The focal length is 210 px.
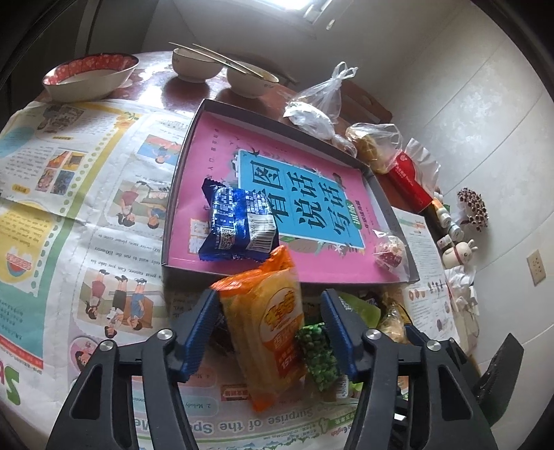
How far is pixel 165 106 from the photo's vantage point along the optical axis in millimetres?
242

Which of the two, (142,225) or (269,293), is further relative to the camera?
(142,225)

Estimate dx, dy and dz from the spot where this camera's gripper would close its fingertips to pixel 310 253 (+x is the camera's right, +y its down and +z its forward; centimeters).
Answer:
(3.8, -1.9, 7.8)

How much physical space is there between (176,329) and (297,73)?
4.558 ft

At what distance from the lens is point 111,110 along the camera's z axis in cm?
18.5

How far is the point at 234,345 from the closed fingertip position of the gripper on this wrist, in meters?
0.041

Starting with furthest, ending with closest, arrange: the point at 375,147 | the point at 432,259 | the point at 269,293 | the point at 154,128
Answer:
the point at 375,147, the point at 432,259, the point at 154,128, the point at 269,293

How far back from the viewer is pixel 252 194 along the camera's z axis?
0.177 metres

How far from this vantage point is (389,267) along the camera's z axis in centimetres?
23.7

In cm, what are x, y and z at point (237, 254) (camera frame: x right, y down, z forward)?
(-2.5, 1.2, 15.0)

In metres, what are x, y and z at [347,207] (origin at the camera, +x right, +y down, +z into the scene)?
(0.107, -0.043, 0.292)

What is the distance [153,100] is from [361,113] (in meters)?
1.211

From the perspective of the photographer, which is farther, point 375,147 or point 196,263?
point 375,147

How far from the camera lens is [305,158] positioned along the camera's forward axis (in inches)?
11.99

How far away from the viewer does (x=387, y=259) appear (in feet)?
0.779

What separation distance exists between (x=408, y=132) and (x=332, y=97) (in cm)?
88.6

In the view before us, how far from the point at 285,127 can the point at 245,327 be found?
0.897ft

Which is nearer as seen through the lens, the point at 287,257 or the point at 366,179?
the point at 287,257

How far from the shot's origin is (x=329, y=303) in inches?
3.87

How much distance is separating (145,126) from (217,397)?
28.4 cm

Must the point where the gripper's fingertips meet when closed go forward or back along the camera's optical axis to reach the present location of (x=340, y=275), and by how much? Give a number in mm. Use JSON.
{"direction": "forward", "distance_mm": 83}

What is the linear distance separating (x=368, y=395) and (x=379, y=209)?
329mm

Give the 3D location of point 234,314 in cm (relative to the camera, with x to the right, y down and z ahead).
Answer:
(-1.9, 3.9, 10.2)

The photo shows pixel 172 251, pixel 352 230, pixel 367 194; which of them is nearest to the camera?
pixel 172 251

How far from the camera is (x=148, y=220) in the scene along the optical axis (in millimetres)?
154

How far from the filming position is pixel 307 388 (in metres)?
0.141

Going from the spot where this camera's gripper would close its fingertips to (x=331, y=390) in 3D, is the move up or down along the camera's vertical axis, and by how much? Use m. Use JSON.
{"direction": "down", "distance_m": 0.072}
